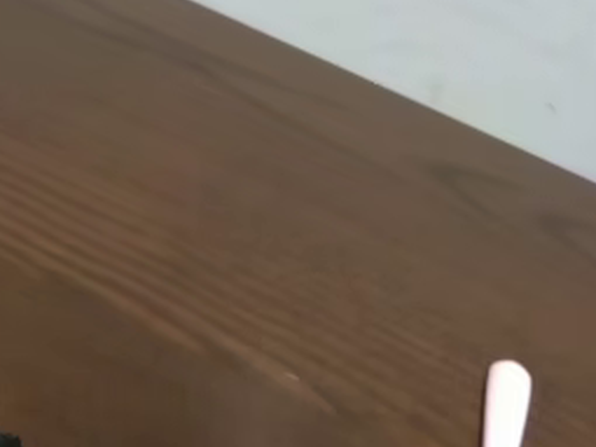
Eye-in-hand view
### Of the surface at (494, 258) and the surface at (302, 408), which sits deeper in the scene?
the surface at (494, 258)

### Work out how far the surface at (111, 345) is from the camera's viewpoint.
32.9 cm

### At what distance from the camera does the surface at (185, 382) appear?
32.5 cm

### Find the depth of the surface at (321, 216).
45.2 cm

### How far away from the viewer does the surface at (192, 239) sit?
39.9 cm

